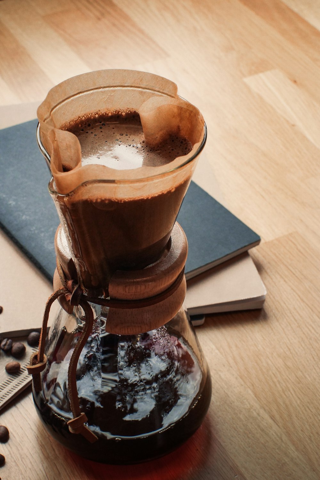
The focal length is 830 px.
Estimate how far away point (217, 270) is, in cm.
72.2
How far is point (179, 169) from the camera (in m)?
0.451
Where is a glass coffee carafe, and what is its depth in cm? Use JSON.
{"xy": [119, 295], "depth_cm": 50.8}
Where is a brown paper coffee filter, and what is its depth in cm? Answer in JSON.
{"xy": [114, 195], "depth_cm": 45.4}
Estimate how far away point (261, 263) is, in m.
0.750
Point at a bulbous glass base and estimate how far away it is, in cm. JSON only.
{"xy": [126, 389], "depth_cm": 57.6}
